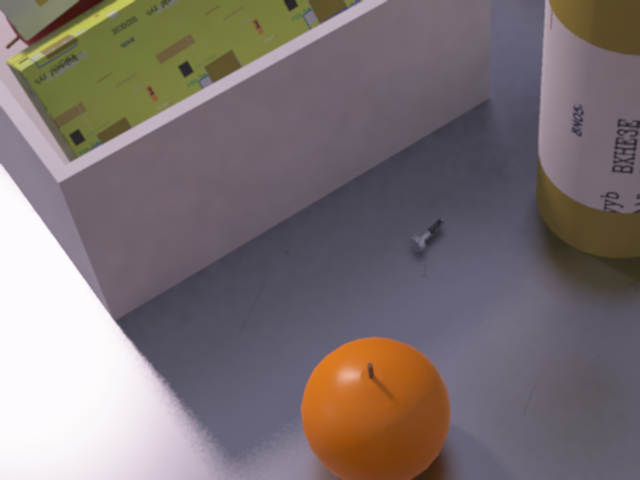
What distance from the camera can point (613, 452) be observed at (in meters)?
0.657

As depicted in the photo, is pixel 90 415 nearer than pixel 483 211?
Yes

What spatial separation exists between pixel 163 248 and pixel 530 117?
0.766 ft

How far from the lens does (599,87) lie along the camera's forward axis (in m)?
0.626

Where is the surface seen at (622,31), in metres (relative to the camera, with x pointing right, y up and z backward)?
(0.134, 0.092, -0.593)

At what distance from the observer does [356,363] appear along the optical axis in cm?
62.5

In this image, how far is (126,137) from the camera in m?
0.650

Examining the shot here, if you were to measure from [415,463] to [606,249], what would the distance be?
0.582 ft

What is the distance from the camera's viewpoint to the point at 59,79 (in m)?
0.688

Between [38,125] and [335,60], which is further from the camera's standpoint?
[38,125]

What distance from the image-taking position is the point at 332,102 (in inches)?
28.26

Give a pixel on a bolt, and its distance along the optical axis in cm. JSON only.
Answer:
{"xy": [420, 240], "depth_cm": 73.4}

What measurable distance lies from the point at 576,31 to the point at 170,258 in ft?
0.824

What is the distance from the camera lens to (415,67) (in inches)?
29.14

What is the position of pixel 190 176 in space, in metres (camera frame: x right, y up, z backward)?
(-0.067, 0.033, -0.690)

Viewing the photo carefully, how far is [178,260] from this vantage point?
0.730 m

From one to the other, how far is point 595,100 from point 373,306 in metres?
0.168

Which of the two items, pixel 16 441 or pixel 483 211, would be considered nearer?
pixel 16 441
